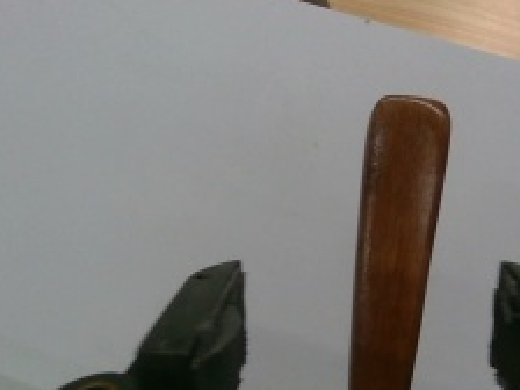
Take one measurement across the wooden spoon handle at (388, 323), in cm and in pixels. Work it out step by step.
Physical span ≈ 1.3 cm
Edge pixels: (353, 320), (418, 327)
Span in the image = √((418 − 353)² + (327 − 320)²) = 65 px
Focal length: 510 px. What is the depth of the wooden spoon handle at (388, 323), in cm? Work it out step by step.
Depth = focal length × physical span ÷ span in the image = 510 × 1.3 ÷ 65 = 10.2 cm
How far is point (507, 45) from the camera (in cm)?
29.4
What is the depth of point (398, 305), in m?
0.099
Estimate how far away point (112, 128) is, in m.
0.228
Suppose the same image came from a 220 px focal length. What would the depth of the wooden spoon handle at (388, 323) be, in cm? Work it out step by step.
Depth = focal length × physical span ÷ span in the image = 220 × 1.3 ÷ 65 = 4.4 cm
